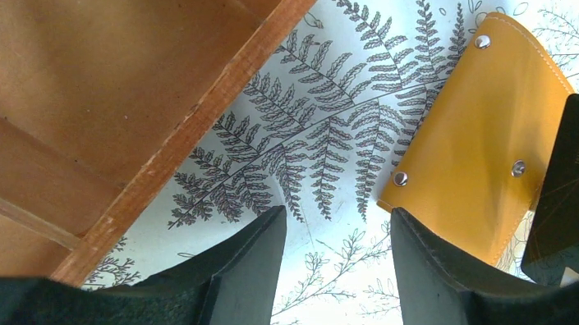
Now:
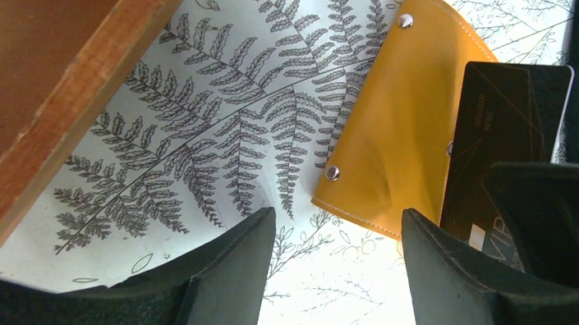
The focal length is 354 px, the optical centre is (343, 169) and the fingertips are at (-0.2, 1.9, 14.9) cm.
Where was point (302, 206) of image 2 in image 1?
[374, 211]
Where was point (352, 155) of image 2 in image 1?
[421, 164]
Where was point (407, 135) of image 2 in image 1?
[476, 149]
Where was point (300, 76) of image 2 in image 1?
[385, 90]
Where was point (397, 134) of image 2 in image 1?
[465, 148]
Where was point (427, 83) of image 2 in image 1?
[498, 102]
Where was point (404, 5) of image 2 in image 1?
[482, 26]
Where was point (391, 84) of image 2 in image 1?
[463, 101]
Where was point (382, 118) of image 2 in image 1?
[452, 133]
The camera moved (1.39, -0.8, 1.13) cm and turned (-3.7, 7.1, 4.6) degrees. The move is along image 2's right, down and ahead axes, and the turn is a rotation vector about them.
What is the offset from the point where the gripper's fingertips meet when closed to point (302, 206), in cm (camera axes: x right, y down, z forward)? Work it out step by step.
In image 1: (374, 211)
Lens distortion: small
Without the rotation = (374, 211) rotated by (3.7, -7.1, -4.6) degrees = (332, 187)
Shift in x = 332 - 302 = 30 px
Pixels from centre = 332 - 343 = -11 px
Depth = (focal length * move right - pixels from centre * move ahead) / shift = (354 * 1.39 - (-11) * 1.13) / 30 = (492.06 - (-12.43)) / 30 = 504.49 / 30 = 16.8 cm
Right of the camera = (x - centre x) * depth / focal length = (302 - 343) * 16.8 / 354 = -1.9 cm
Down from the camera = (y - centre y) * depth / focal length = (206 - 169) * 16.8 / 354 = 1.8 cm
From the fingertips = (right, down, depth) - fingertips = (-1.9, 1.8, 16.8) - (-0.2, 1.9, 14.9) = (-1.7, -0.1, 1.9) cm
Between the fingers? maybe
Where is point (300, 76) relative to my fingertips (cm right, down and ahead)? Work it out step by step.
In image 1: (385, 90)
Lens distortion: small
Without the rotation = (385, 90) rotated by (3.7, -7.1, -4.6) degrees = (334, 65)
Shift in x = 334 - 300 = 34 px
Pixels from centre = 334 - 343 = -9 px
Depth = (focal length * move right - pixels from centre * move ahead) / shift = (354 * 1.39 - (-9) * 1.13) / 34 = (492.06 - (-10.17)) / 34 = 502.23 / 34 = 14.8 cm
Right of the camera = (x - centre x) * depth / focal length = (300 - 343) * 14.8 / 354 = -1.8 cm
Down from the camera = (y - centre y) * depth / focal length = (76 - 169) * 14.8 / 354 = -3.9 cm
From the fingertips = (right, down, depth) - fingertips = (-1.8, -3.9, 14.8) - (-0.2, 1.9, 14.9) = (-1.6, -5.8, -0.1) cm
Between the fingers? no
